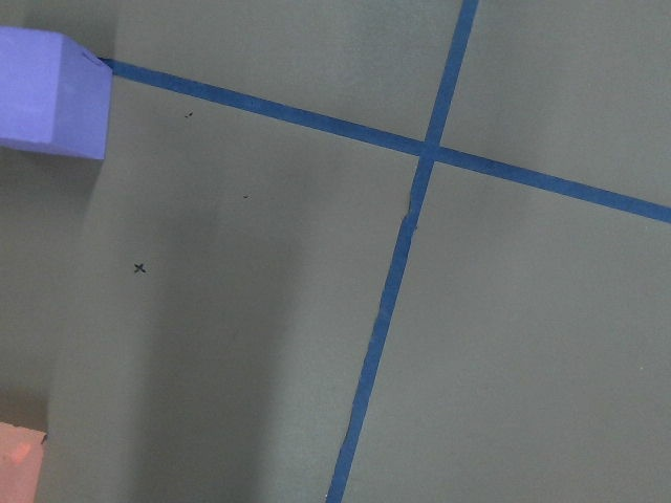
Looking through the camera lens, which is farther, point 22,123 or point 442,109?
point 442,109

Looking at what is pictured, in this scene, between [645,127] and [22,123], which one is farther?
[645,127]

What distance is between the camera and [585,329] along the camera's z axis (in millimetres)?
327

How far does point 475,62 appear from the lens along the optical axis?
0.320m

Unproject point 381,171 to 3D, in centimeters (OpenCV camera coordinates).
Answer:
(2.9, -5.2, 32.2)

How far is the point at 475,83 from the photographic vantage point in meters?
0.320

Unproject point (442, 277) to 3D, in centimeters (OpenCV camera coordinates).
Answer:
(7.1, 1.8, 32.5)

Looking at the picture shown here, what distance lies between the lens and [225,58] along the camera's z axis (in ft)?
1.044

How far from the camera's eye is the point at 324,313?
0.325 m

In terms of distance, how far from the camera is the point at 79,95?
0.281m

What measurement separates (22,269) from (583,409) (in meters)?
0.389

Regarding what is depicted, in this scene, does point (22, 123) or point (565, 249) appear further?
point (565, 249)

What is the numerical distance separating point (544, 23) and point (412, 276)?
188mm

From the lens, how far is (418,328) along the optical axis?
326 millimetres

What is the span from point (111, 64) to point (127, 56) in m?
0.012

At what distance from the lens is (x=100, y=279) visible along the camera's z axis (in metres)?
0.323

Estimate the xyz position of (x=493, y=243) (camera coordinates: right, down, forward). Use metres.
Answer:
(0.105, -0.004, 0.324)

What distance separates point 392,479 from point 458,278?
144 millimetres

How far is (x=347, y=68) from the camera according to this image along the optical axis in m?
0.319

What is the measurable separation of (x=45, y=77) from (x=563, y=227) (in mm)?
324

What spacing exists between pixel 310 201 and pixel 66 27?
19.6 centimetres
